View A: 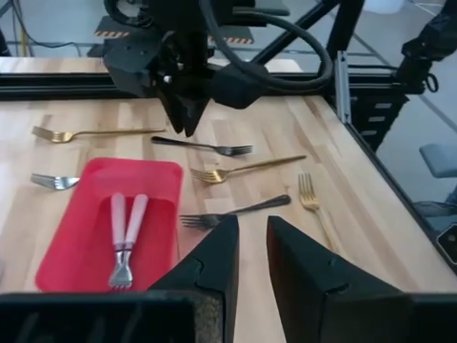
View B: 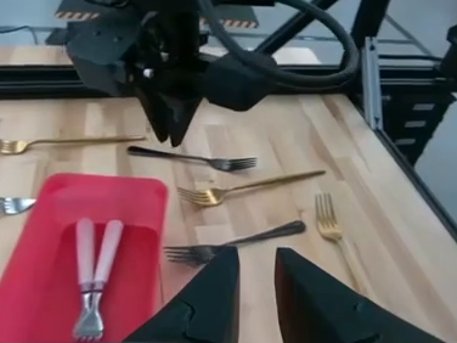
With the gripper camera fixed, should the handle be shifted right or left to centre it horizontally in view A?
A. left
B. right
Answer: B.
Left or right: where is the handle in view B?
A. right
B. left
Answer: B.
